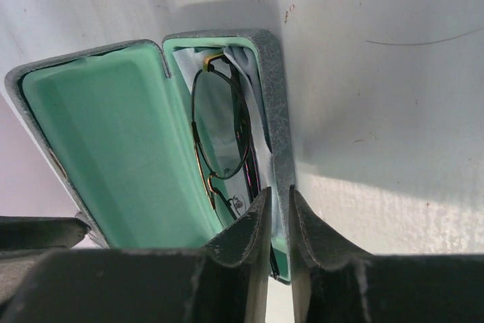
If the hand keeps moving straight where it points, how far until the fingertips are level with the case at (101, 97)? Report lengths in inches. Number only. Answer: 1.4
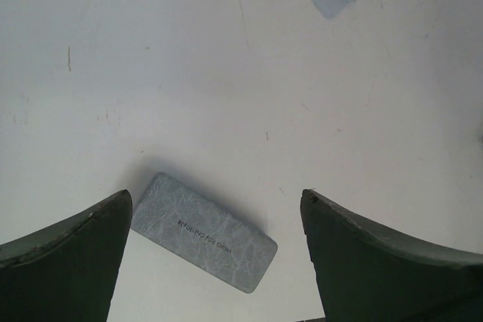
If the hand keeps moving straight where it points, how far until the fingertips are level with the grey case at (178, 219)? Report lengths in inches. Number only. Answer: 2.5
